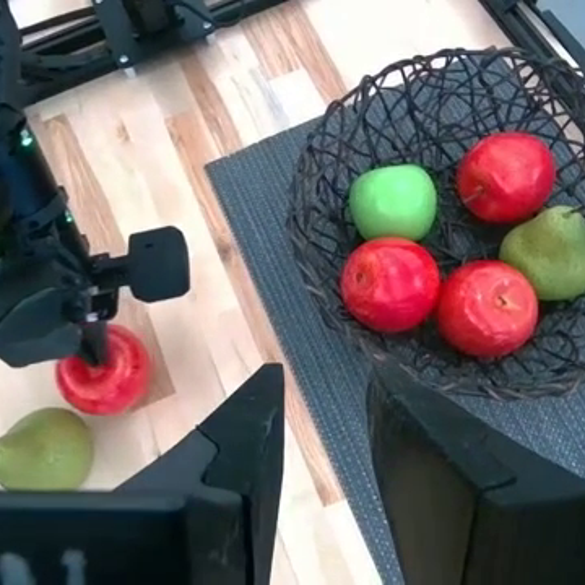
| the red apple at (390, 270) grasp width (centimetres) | 8.0 |
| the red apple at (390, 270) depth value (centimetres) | 43.1 |
